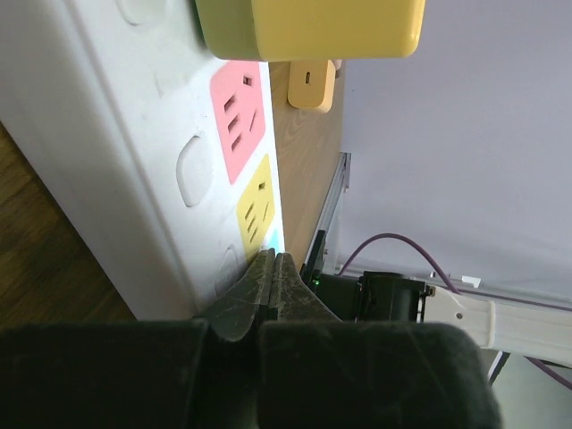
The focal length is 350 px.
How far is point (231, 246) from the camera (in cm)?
11.4
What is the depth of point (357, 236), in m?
0.820
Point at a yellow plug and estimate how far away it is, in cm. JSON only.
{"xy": [313, 76], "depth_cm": 25.0}
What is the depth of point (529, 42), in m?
0.482
